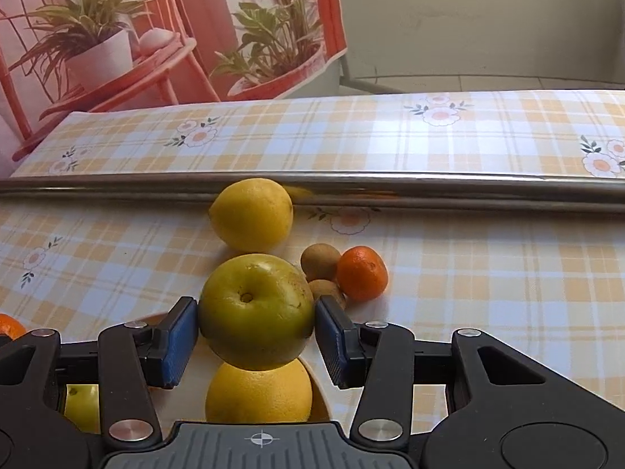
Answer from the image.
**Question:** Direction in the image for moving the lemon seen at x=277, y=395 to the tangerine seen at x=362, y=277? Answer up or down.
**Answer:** up

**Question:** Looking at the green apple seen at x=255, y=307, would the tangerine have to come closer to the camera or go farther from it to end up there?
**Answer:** closer

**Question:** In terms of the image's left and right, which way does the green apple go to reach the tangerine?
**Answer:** right

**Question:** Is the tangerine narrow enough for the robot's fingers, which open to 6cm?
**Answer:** yes

